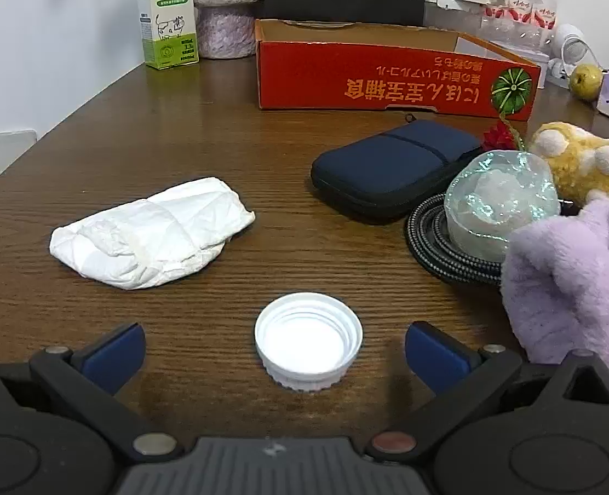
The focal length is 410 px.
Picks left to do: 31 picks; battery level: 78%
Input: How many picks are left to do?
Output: There are 31 picks left to do.
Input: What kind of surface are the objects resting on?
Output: a brown wooden table
Input: Where along the depth axis is pixel x=80, y=480, counting from the camera? Round it.
Output: 5 centimetres
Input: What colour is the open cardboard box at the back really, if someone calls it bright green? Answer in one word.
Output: Red
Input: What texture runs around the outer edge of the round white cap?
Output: small vertical ridges
